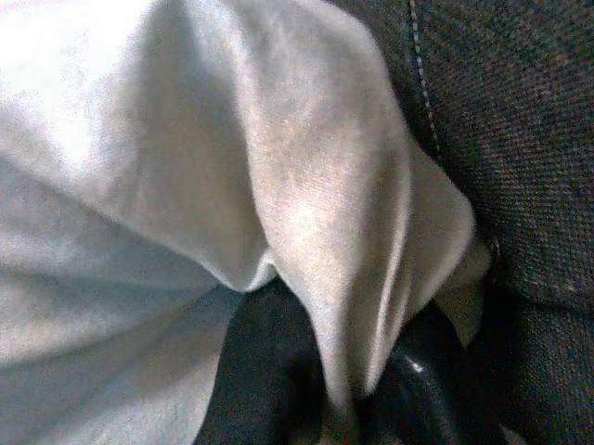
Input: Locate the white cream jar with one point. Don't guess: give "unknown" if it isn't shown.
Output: unknown
Input: What's the distance to the white fabric near 307,213 from the camera position? Don't guess: give "unknown" if it isn't shown.
Output: 5.8 cm.
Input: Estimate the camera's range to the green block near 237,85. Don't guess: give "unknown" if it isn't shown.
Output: unknown
